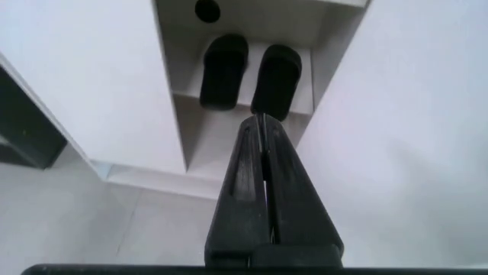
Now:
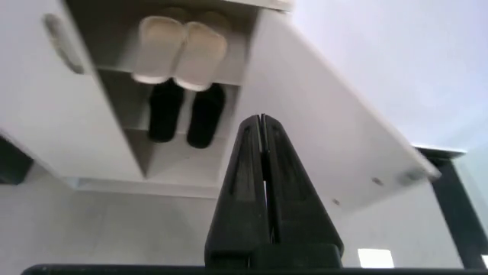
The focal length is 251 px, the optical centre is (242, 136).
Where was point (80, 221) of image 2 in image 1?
[106, 218]
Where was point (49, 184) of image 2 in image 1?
[78, 172]
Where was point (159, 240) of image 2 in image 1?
[197, 252]
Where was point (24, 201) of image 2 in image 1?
[50, 189]
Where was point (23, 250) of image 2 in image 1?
[38, 246]
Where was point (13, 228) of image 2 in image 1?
[33, 218]
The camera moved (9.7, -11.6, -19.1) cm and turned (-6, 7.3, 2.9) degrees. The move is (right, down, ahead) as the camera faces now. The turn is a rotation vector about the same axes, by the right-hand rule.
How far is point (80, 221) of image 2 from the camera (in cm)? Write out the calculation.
Match in image 1: (106, 218)
Lens distortion: small
Corrected for the turn = (106, 218) rotated by (6, -7.3, -2.9) degrees = (71, 203)
Disparity in y = 203 − 221 = -18 px
Pixels from centre = 203 − 136 = 67 px
Depth = (focal length × move down − pixels from centre × move ahead) / disparity = (251 × (-11.6) − 67 × (-19.1)) / (-18) = (-2911.6 − (-1279.7)) / (-18) = -1631.9 / (-18) = 90.7 cm
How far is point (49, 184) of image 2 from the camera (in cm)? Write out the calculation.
Match in image 1: (78, 172)
Lens distortion: small
Corrected for the turn = (78, 172) rotated by (6, -7.3, -2.9) degrees = (32, 157)
Disparity in y = 157 − 184 = -27 px
Pixels from centre = 157 − 136 = 21 px
Depth = (focal length × move down − pixels from centre × move ahead) / disparity = (251 × (-11.6) − 21 × (-19.1)) / (-27) = (-2911.6 − (-401.1)) / (-27) = -2510.5 / (-27) = 93.0 cm
